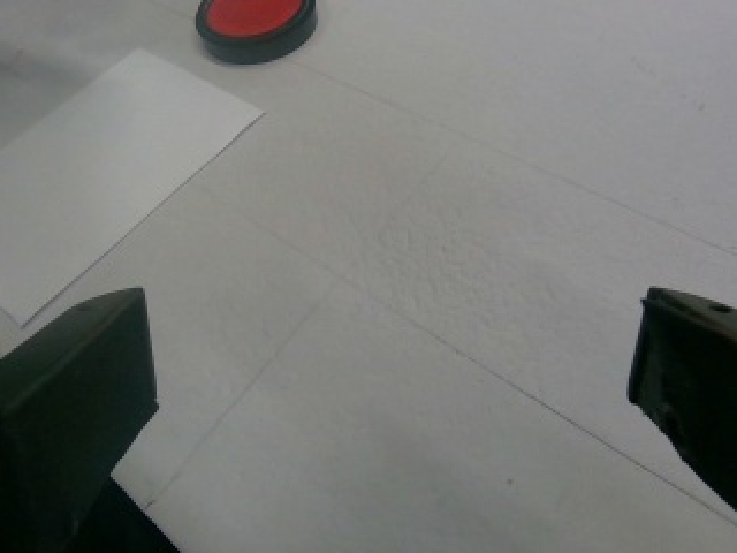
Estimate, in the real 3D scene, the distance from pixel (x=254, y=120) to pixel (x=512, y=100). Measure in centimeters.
approximately 12.7 cm
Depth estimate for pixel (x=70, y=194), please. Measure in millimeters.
approximately 235 mm
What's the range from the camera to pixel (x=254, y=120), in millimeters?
approximately 250 mm
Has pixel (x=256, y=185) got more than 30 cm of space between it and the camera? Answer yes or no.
no
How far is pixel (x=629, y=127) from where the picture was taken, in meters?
approximately 0.229 m
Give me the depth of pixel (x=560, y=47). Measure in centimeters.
approximately 26.0 cm
